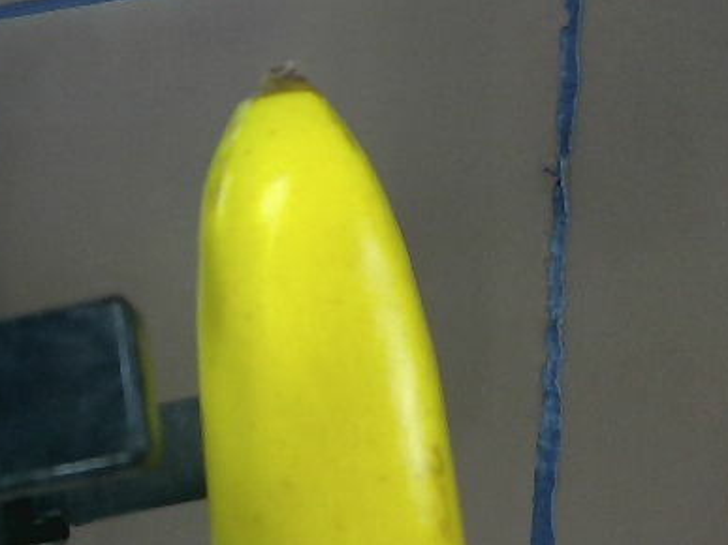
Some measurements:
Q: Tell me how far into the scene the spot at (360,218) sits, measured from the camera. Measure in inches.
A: Approximately 5.5 in
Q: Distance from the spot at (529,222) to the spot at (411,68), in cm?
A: Approximately 9.3 cm
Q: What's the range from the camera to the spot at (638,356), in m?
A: Approximately 0.359 m
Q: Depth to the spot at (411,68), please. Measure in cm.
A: Approximately 40.8 cm
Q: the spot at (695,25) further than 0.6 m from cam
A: Nope
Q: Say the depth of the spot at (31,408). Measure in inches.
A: Approximately 4.1 in
